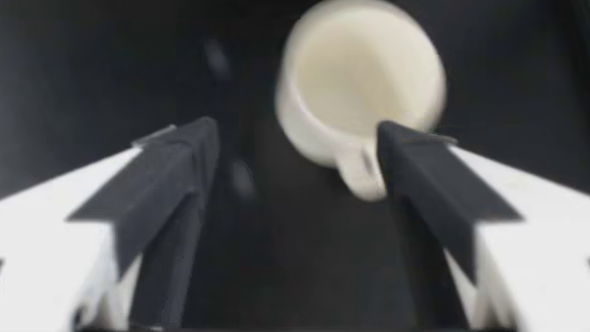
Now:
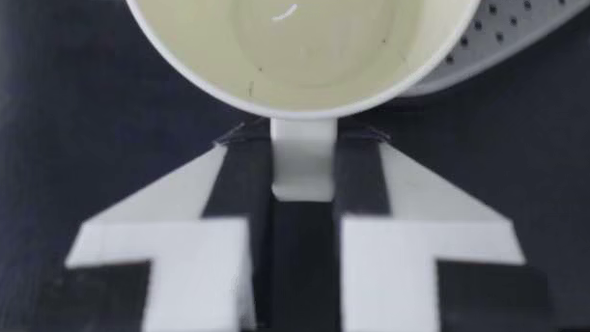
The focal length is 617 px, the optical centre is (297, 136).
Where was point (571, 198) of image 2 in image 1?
[440, 16]
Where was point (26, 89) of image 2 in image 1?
[76, 19]
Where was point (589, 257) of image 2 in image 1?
[460, 46]
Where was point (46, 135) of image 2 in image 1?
[100, 46]
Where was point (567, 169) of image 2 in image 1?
[432, 0]
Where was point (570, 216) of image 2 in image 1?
[442, 26]
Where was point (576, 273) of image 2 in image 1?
[456, 57]
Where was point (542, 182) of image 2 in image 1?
[421, 10]
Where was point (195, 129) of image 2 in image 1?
[201, 22]
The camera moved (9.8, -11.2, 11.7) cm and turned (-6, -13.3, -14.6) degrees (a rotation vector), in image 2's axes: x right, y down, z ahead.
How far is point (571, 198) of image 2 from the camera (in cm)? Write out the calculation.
In image 1: (440, 16)
Lens distortion: small
With the camera's turn undone = (440, 16) rotated by (6, 13.3, 14.6) degrees = (646, -2)
Parallax in y = -2 - 198 = -200 px
Pixels from centre = -2 - 136 = -138 px
Depth = (focal length × move down - pixels from centre × move ahead) / parallax = (617 × (-11.2) - (-138) × 11.7) / (-200) = (-6910.4 - (-1614.6)) / (-200) = -5295.8 / (-200) = 26.5 cm
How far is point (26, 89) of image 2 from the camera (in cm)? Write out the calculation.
In image 1: (76, 19)
Lens distortion: small
With the camera's turn undone = (76, 19) rotated by (6, 13.3, 14.6) degrees = (266, -75)
Parallax in x = 266 - 26 = 240 px
Pixels from centre = 266 - 297 = -31 px
Depth = (focal length × move right - pixels from centre × move ahead) / parallax = (617 × 9.8 - (-31) × 11.7) / 240 = (6046.6 - (-362.7)) / 240 = 6409.3 / 240 = 26.7 cm
